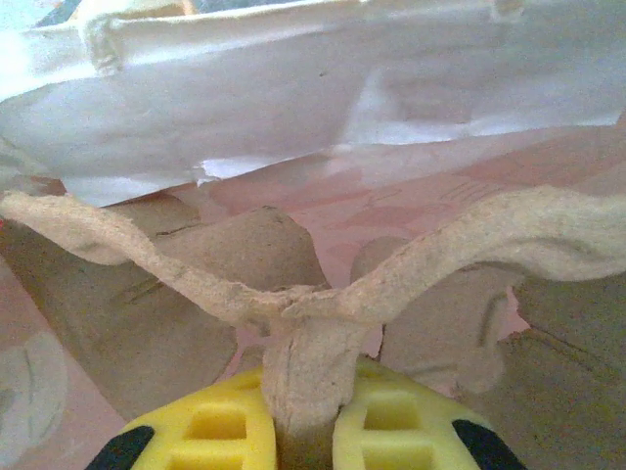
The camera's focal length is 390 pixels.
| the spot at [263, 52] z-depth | 8.3 cm |
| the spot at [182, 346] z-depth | 8.8 cm |
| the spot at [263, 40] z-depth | 8.1 cm |
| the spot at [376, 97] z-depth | 9.6 cm |
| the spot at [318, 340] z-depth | 6.1 cm |
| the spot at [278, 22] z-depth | 7.9 cm |
